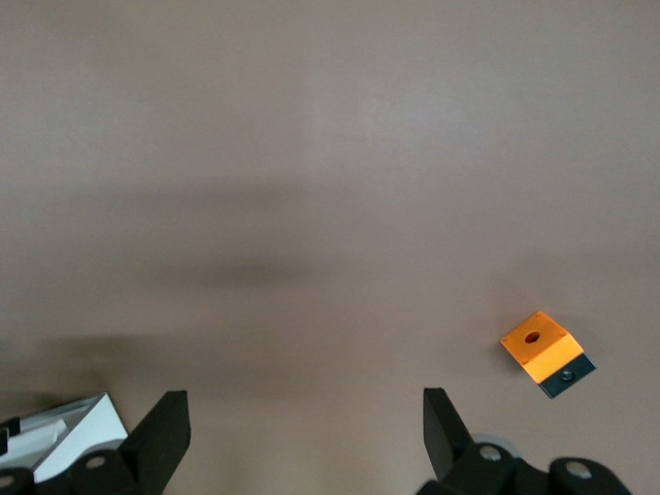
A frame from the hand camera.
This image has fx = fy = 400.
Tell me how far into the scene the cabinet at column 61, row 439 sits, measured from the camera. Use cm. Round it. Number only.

49

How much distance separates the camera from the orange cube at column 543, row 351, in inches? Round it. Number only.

20

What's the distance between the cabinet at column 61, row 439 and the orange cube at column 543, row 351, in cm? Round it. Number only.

61

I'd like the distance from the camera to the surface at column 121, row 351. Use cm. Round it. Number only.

58

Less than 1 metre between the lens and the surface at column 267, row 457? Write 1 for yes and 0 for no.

1

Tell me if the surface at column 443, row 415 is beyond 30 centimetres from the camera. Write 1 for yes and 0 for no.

0

